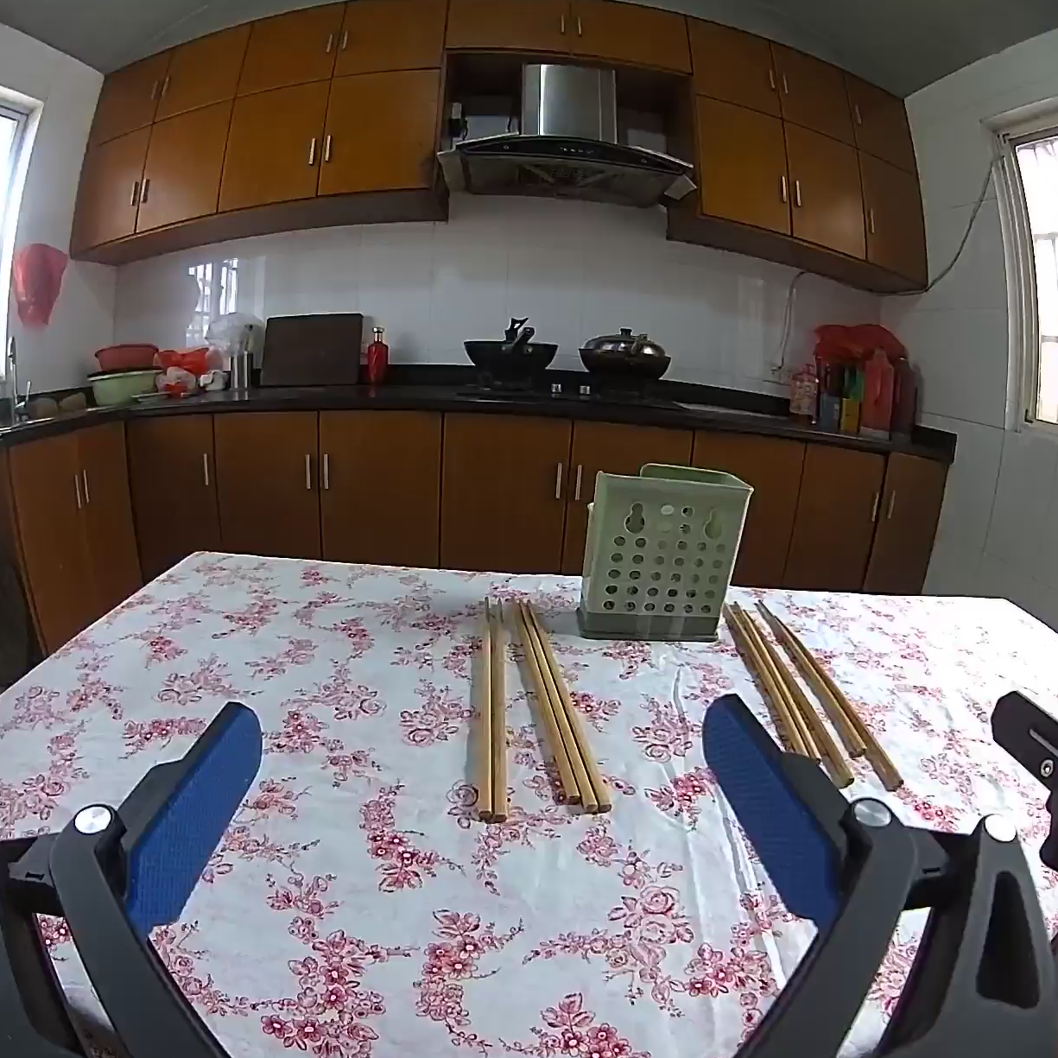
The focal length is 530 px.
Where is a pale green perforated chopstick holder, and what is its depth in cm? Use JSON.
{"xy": [664, 556], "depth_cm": 41.4}
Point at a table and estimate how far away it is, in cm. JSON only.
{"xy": [330, 896], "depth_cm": 19.1}
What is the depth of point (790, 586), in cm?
161.7
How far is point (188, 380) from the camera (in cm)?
185.5
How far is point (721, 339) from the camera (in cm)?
188.8
